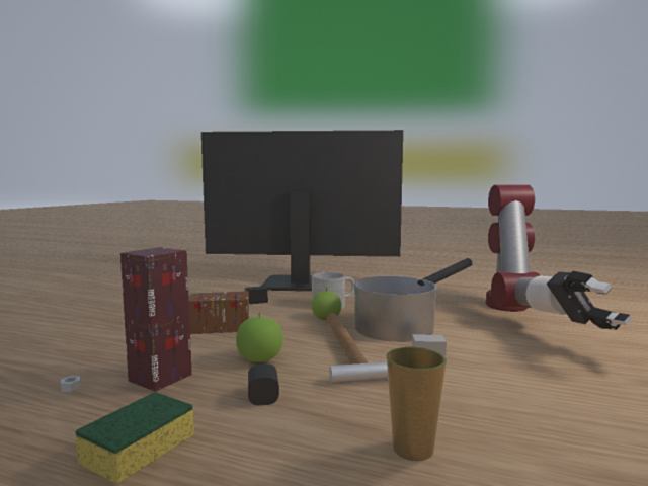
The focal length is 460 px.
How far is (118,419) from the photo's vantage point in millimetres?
529

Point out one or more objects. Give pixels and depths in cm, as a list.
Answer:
- block (430, 342): 82.2 cm
- box (156, 316): 67.6 cm
- pot (399, 309): 88.3 cm
- sponge (134, 435): 49.6 cm

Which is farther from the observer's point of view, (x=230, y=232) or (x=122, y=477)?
(x=230, y=232)

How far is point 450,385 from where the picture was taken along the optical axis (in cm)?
70.8

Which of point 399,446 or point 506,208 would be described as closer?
point 399,446

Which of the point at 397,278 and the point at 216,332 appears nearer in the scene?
the point at 216,332

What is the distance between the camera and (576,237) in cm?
247.1

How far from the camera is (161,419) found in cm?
52.9

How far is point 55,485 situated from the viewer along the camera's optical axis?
47.7cm

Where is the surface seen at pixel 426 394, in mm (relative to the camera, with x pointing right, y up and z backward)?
(112, -165, -500)

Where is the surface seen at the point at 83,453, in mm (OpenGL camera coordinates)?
(-263, -230, -502)

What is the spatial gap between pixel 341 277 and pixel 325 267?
522mm

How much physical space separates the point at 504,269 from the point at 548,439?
19.31 inches

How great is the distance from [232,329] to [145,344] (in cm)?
27.6

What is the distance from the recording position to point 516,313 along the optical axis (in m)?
1.084

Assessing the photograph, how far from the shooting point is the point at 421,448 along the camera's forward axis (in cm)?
51.5

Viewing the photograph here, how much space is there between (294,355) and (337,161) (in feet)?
2.178

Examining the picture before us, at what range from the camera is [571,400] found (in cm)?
66.0
